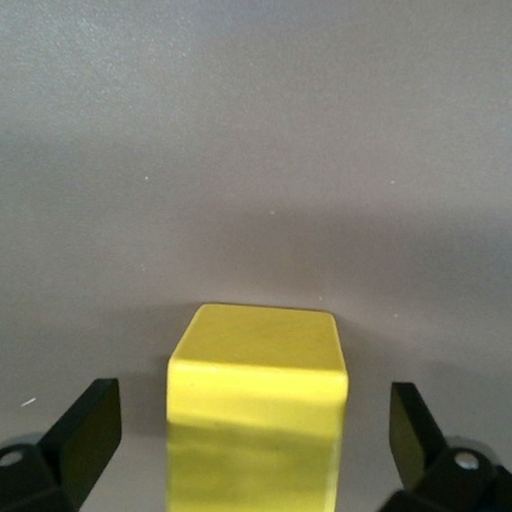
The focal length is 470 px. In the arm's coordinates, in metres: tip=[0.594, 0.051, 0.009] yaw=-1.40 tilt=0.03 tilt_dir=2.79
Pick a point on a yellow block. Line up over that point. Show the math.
Yellow block: pixel (259, 410)
Where the gripper would land: (259, 394)
Gap right in the image: about 0.002 m
Gap up in the image: about 0.013 m (as if seen from straight overhead; perspective puts the point's pixel below the landing spot)
Image right, in the arm's axes = (cos(yaw), sin(yaw)) = (cos(-1.40), sin(-1.40)) = (0.170, -0.985)
Image up, in the arm's axes = (-sin(yaw), cos(yaw)) = (0.985, 0.170)
Move = gap right * image right + gap up * image up = 0.002 * (0.170, -0.985) + 0.013 * (0.985, 0.170) = (0.013, 0.000) m
Target = tip + move = (0.594, 0.051) + (0.013, 0.000) = (0.607, 0.051) m
Distance to move = sqrt(0.013^2 + 0.000^2) = 0.013 m
Lined up before the move (within 0.02 m)? 0.013 < 0.02, so yes
